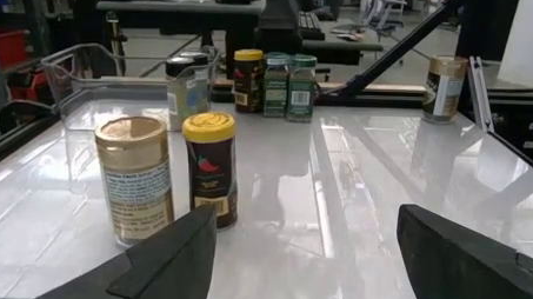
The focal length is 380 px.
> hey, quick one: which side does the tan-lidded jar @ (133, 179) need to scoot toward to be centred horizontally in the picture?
Right
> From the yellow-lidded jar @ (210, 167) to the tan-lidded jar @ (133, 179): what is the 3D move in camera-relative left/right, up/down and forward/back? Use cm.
5.7 cm to the left, 0.8 cm down, 3.5 cm back
